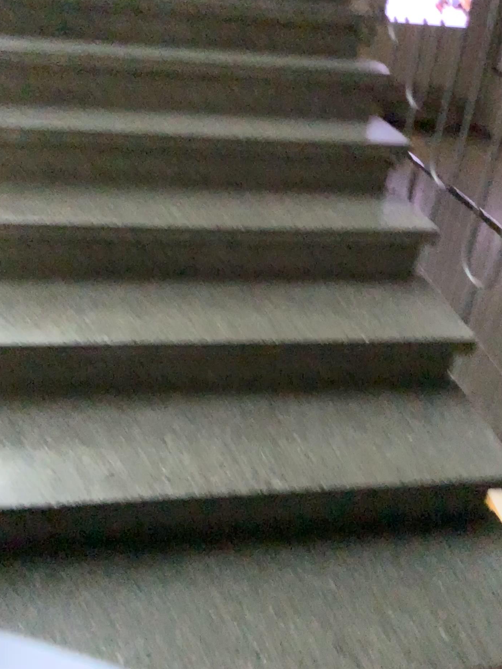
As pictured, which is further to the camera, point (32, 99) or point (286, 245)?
point (32, 99)

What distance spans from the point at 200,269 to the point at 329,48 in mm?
1129

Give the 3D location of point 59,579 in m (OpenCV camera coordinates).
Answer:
(-0.36, 0.46, 1.08)

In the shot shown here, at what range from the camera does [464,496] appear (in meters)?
1.25

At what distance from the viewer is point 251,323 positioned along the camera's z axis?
137 cm

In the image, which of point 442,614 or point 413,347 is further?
point 413,347

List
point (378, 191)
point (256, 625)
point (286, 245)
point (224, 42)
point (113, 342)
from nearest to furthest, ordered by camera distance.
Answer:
point (256, 625) → point (113, 342) → point (286, 245) → point (378, 191) → point (224, 42)

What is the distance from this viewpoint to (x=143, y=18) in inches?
79.1

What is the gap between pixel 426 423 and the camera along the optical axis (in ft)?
4.33

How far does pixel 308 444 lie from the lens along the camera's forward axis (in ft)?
4.03

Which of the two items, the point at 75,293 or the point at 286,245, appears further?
the point at 286,245

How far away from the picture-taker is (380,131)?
5.95ft

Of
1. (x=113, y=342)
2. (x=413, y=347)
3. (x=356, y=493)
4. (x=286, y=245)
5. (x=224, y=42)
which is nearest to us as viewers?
(x=356, y=493)

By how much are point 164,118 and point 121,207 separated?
1.31 ft

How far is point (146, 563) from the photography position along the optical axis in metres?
1.12

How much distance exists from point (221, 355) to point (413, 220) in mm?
681

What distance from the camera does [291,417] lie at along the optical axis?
1310 mm

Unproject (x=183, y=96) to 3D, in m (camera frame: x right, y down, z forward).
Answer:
(-0.22, -0.77, 1.84)

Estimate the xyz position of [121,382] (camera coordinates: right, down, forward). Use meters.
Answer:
(-0.30, 0.11, 1.33)

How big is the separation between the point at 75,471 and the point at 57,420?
7.1 inches

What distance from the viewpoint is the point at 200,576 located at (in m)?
1.11

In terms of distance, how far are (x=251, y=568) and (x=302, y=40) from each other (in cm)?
179

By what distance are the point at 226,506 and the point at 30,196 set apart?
0.99m
